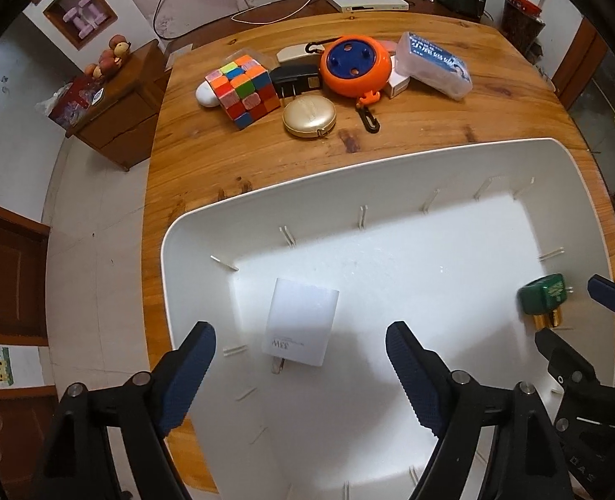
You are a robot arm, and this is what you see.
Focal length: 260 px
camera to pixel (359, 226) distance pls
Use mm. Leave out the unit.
198
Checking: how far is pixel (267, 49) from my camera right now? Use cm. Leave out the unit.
28.3
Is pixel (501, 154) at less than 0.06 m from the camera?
nope
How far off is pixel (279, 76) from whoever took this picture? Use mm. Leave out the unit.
229
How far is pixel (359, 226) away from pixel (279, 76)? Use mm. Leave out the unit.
183
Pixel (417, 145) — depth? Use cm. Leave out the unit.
21.6
